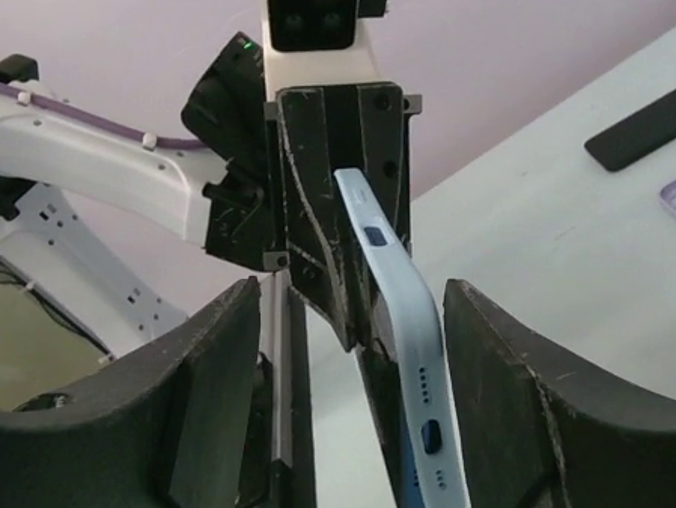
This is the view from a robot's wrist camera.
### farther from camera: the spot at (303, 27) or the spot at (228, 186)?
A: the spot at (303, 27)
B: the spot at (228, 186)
B: the spot at (228, 186)

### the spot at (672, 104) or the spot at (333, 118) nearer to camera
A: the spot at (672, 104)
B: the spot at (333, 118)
B: the spot at (333, 118)

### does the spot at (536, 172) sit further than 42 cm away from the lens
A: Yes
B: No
A: Yes

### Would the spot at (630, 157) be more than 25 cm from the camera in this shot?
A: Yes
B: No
A: Yes

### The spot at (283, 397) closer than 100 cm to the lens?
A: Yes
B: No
A: Yes

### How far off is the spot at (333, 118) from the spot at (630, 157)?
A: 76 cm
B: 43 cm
B: 43 cm

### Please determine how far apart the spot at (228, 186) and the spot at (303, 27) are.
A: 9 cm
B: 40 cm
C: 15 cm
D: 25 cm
C: 15 cm

